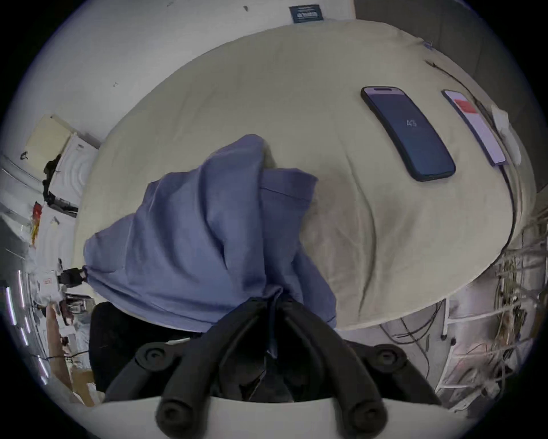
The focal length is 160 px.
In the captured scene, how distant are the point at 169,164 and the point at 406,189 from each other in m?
0.314

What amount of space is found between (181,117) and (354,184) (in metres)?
0.333

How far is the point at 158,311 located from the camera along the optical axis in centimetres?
13.8

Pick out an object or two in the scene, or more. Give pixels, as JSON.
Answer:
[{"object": "phone", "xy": [408, 133]}]

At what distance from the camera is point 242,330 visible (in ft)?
0.205

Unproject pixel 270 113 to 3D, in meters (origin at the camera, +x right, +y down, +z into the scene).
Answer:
(-0.005, -0.139, 0.183)

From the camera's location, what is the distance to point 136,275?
0.136 m

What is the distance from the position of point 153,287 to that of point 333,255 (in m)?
0.186

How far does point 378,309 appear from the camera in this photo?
0.340 ft

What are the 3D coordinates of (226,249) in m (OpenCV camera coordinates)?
(-0.035, 0.022, 0.116)

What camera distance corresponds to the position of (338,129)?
0.152m

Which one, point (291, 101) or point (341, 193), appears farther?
point (291, 101)

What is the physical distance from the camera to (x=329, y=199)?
13.6 cm

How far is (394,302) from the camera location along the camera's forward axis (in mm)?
100

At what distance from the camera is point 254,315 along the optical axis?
7.4 cm

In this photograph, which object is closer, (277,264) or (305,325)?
(305,325)

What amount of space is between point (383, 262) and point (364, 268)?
1.7cm
